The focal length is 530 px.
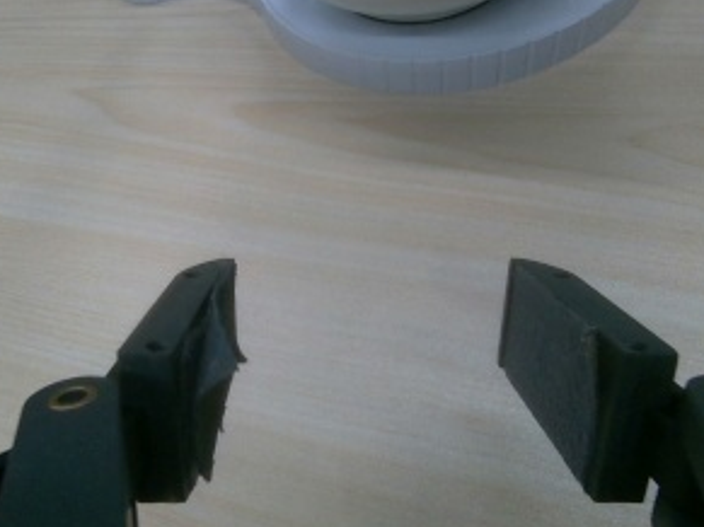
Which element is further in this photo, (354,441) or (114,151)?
(114,151)

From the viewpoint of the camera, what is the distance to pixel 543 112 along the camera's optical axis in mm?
187

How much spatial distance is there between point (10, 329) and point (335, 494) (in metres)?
0.13

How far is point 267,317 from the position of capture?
0.550 feet

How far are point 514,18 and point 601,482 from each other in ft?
0.55

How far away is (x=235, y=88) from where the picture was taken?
0.22 metres

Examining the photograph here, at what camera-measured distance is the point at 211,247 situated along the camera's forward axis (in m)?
0.18

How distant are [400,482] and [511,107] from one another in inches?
5.18

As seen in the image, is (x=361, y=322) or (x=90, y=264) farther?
(x=90, y=264)

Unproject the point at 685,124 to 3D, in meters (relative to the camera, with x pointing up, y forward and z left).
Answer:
(0.045, 0.176, -0.108)

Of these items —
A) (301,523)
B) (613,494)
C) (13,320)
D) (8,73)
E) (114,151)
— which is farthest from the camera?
(8,73)

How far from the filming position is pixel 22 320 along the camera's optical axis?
182mm

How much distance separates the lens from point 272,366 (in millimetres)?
160

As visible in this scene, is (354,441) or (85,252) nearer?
(354,441)

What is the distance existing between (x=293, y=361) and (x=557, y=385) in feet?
0.30

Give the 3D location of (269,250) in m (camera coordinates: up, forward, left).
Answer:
(0.005, 0.179, 0.028)

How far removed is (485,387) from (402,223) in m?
0.06

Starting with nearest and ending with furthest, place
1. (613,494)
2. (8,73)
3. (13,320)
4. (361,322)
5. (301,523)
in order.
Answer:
1. (613,494)
2. (301,523)
3. (361,322)
4. (13,320)
5. (8,73)

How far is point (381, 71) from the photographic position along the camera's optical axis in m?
0.20

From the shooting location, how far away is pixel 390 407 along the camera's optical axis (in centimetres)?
14.9

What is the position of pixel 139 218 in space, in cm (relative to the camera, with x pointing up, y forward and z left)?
(1.7, 19.5, 8.1)

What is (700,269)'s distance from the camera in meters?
0.15

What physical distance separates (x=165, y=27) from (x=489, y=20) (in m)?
0.15
